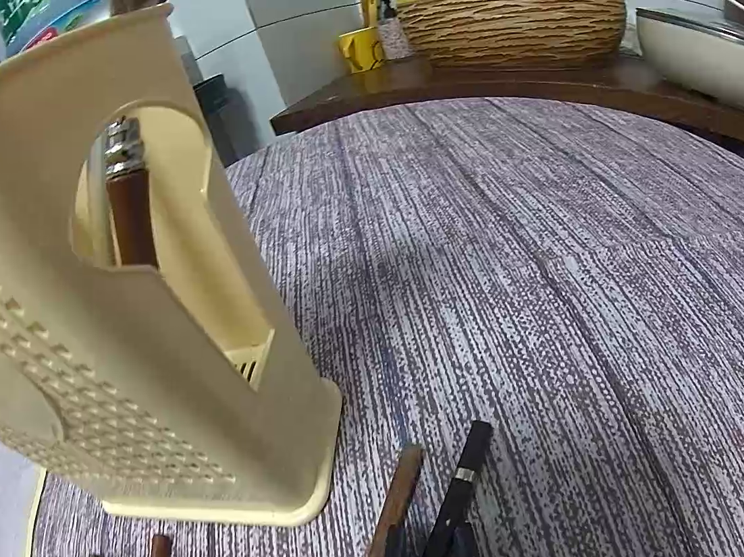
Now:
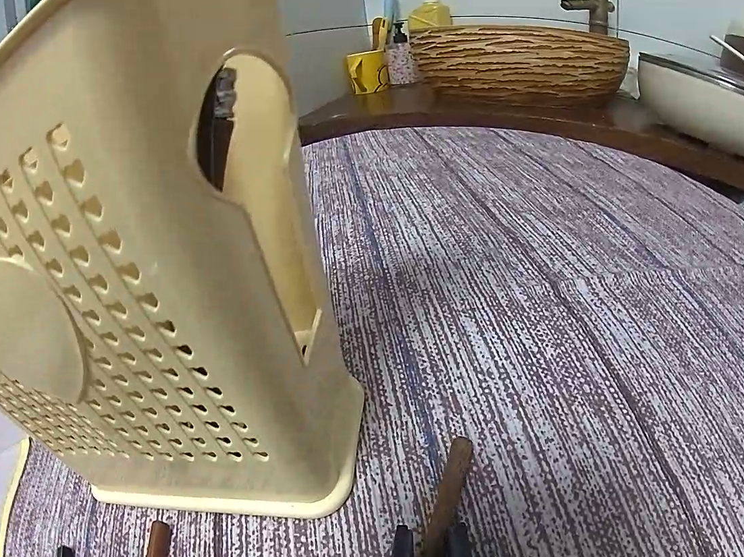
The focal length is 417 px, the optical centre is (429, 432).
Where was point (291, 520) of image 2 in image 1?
[274, 528]
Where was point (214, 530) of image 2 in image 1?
[207, 539]
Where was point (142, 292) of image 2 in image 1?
[76, 363]
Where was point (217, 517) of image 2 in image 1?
[210, 526]
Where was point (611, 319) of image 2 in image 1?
[602, 299]
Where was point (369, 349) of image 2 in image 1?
[349, 349]
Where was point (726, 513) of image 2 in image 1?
[721, 515]
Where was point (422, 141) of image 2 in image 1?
[413, 118]
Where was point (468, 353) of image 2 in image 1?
[447, 347]
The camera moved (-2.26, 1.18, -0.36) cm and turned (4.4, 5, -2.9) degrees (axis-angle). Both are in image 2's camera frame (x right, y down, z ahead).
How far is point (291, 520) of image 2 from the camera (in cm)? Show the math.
Same point in image 1: (274, 528)
Lens distortion: too large to triangulate
Depth ≈ 13.7 cm
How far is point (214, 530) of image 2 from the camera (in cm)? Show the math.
Same point in image 1: (207, 539)
Lens distortion: too large to triangulate
Depth ≈ 13.6 cm
